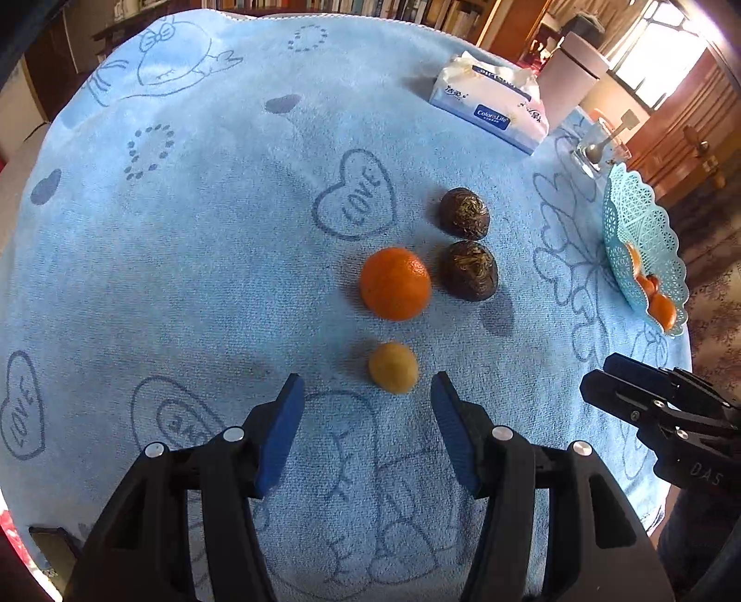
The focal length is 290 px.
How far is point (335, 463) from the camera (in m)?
0.135
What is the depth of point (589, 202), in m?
0.252
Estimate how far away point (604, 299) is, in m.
0.212
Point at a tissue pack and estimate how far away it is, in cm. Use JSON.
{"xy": [500, 99], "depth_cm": 20.6}
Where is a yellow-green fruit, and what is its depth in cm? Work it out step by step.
Position in the image: (392, 364)
Endpoints: (387, 342), (400, 393)
Span in pixels = sqrt((400 - 387)^2 + (393 - 342)^2) = 53 px
Actual span: about 2.7 cm
Distance = focal length * actual span / span in pixels = 290 * 2.7 / 53 = 14.8 cm
